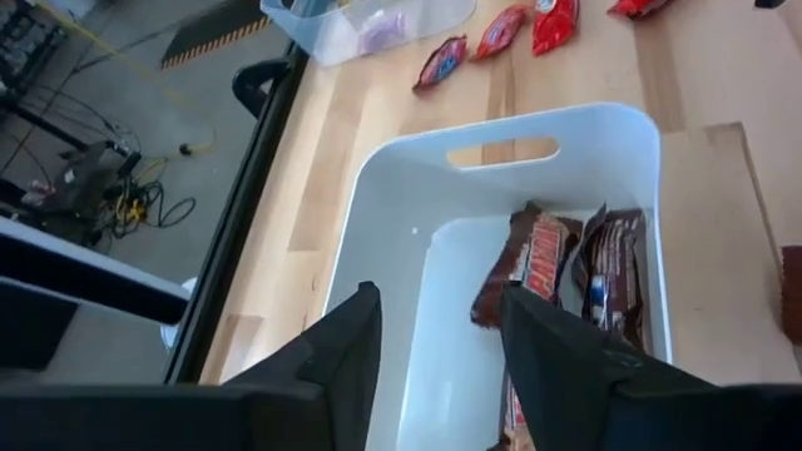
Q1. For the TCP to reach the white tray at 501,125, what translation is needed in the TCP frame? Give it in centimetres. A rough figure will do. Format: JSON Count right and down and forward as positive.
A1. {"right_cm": 3, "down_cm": -4, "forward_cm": 10}

